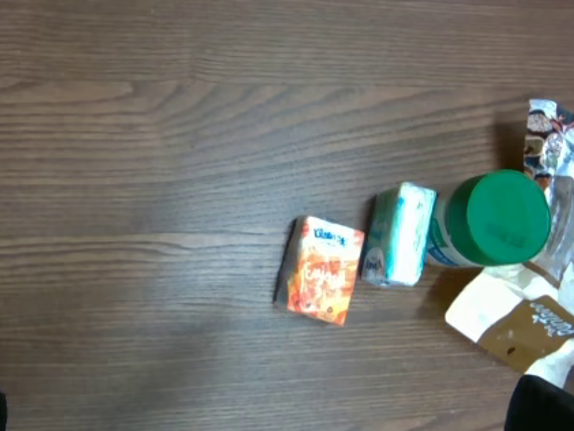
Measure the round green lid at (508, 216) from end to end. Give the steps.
True span ≈ 6.9 cm
Endpoints: (449, 232), (547, 207)
Apparent span = √((547 − 449)² + (232 − 207)²) = 101 px
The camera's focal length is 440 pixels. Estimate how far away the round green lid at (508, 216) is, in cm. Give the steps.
Distance = focal length × true span ÷ apparent span = 440 × 6.9 ÷ 101 = 30.1 cm
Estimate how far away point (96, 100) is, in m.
0.35
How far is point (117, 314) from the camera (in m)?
0.34
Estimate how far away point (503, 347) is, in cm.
36.1
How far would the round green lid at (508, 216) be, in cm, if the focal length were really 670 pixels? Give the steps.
Distance = focal length × true span ÷ apparent span = 670 × 6.9 ÷ 101 = 45.8 cm
